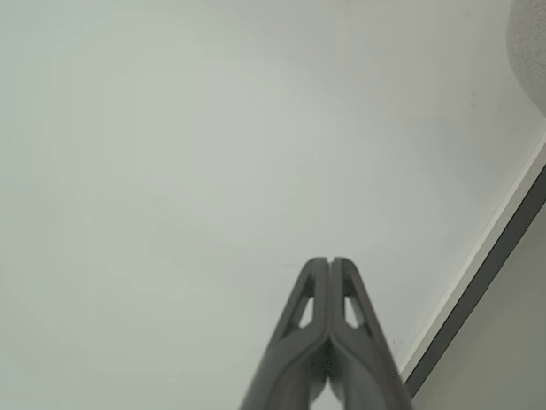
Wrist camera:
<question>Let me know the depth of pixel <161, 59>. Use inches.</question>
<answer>Depth: 24.8 in.</answer>
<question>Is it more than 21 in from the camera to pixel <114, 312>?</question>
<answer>Yes</answer>
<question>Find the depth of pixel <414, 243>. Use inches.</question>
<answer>Maybe 29.0 in.</answer>
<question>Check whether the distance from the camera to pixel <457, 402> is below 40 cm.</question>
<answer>No</answer>
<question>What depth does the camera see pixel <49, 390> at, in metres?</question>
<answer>It's 0.912 m away.</answer>
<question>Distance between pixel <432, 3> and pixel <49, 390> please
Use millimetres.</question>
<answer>Somewhere around 990 mm.</answer>
